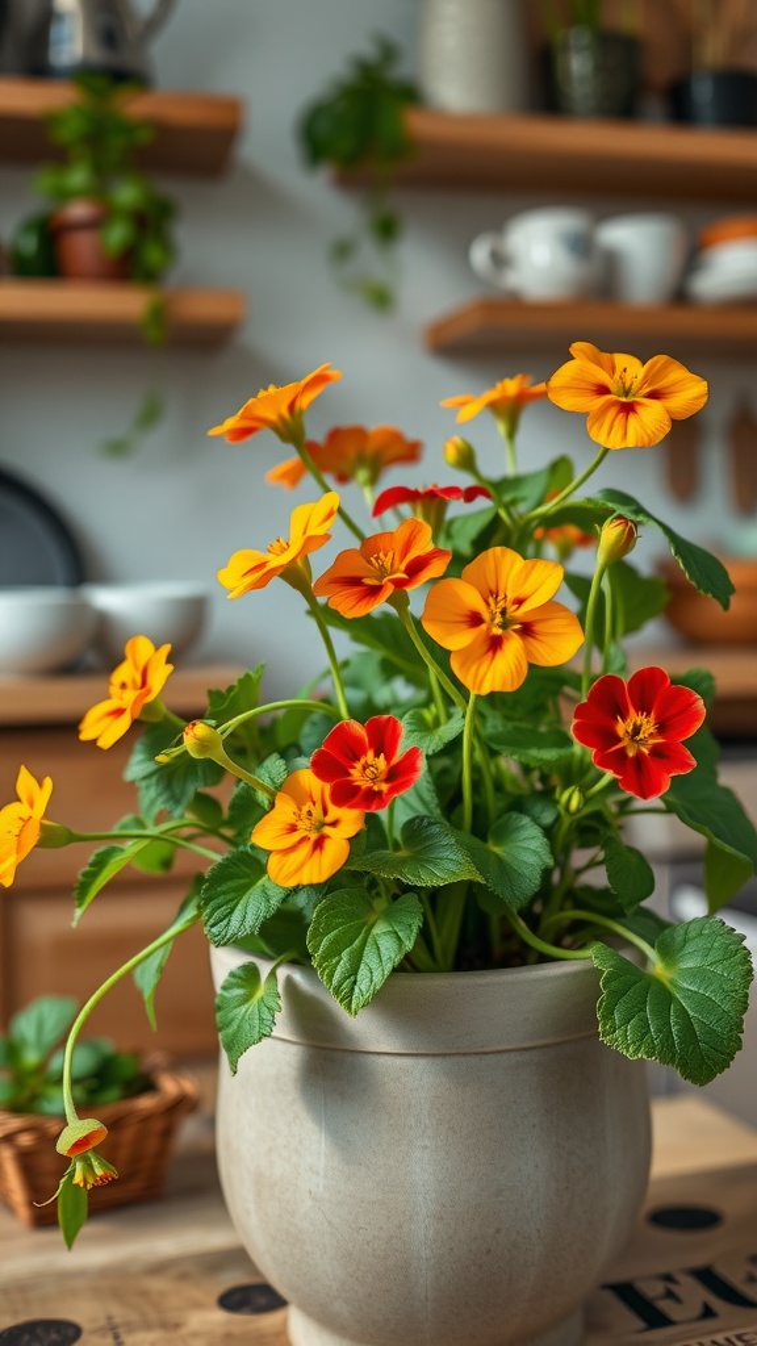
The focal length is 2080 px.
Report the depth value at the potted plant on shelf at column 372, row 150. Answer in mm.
2074 mm.
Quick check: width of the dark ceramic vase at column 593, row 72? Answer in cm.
9.6 cm.
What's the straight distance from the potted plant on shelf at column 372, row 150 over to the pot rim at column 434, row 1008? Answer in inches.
50.3 in.
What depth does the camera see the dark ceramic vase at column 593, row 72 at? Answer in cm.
211.6 cm.
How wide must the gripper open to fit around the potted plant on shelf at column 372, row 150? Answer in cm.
10.3 cm.
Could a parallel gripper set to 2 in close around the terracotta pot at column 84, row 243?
No.
